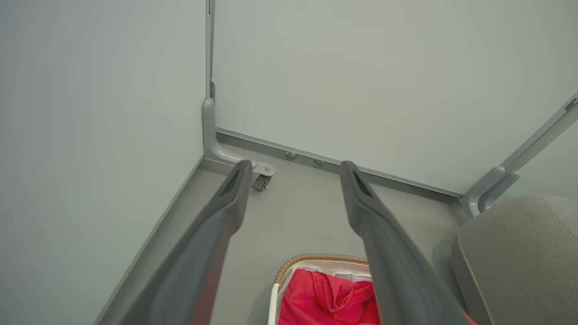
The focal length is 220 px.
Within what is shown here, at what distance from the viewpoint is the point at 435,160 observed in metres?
0.706

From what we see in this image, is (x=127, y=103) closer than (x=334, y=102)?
Yes

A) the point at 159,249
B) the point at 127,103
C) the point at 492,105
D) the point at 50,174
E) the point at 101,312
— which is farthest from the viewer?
the point at 492,105

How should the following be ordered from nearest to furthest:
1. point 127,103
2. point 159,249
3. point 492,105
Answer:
point 127,103, point 159,249, point 492,105

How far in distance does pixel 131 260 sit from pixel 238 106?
0.452m

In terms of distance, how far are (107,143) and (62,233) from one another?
107 mm

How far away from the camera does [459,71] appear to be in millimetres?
528

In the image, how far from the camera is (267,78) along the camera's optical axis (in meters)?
0.590

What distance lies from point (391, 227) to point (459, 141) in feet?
2.473

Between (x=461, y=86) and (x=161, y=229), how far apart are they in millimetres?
829

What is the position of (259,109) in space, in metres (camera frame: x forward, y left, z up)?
(0.652, 0.089, 0.137)

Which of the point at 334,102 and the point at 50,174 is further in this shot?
the point at 334,102

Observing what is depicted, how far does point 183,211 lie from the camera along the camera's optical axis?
1.853 ft

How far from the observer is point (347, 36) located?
50.6 cm

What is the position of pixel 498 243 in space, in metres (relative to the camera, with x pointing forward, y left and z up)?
(0.464, -0.463, -0.196)

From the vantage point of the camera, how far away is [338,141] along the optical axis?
69.5 cm

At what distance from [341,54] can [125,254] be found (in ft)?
1.974

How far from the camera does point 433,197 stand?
0.849 meters

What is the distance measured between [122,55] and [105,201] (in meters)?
0.187

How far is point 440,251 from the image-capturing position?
2.183 feet

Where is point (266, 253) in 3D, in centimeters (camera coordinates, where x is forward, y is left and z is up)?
(53.8, 5.7, -24.2)

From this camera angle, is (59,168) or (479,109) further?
(479,109)

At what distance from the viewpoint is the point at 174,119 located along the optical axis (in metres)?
0.400
